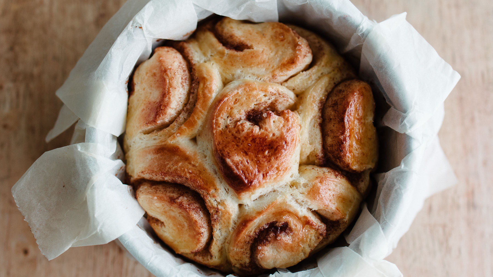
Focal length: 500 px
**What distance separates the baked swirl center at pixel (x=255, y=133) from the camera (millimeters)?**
366 mm

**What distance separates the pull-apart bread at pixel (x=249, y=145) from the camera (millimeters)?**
367 mm

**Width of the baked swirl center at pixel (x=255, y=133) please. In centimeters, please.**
6.4 cm

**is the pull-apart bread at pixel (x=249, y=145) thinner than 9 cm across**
No

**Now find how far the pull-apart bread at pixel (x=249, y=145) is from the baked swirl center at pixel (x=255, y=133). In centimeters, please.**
0.9 cm

